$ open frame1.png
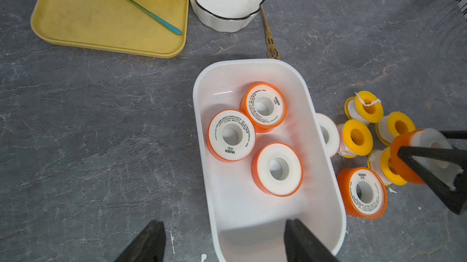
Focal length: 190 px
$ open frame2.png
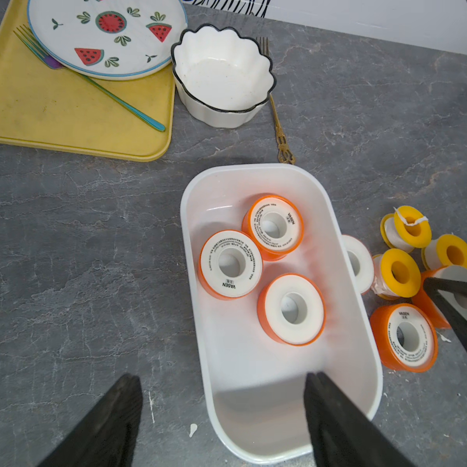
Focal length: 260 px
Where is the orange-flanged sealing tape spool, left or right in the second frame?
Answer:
right
